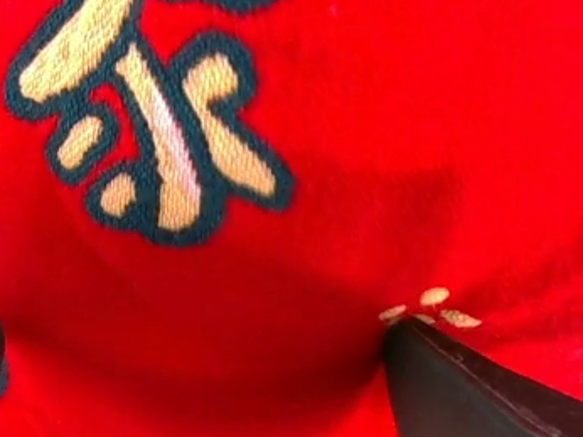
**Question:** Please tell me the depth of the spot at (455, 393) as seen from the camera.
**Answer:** 108 millimeters.

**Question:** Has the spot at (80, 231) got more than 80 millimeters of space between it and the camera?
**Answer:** Yes.

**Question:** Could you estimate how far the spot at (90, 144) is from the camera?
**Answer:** 129 millimeters.

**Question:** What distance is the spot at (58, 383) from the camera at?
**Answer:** 152 millimeters.

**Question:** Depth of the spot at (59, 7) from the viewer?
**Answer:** 122 millimeters.

